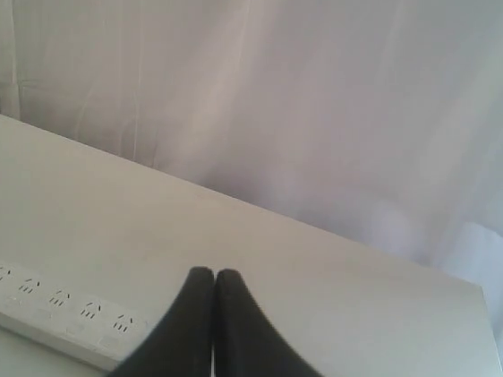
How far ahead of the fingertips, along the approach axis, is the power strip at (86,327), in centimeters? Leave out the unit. 28.1
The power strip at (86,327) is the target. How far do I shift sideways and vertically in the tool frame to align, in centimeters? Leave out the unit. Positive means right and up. (-13.2, -23.1)
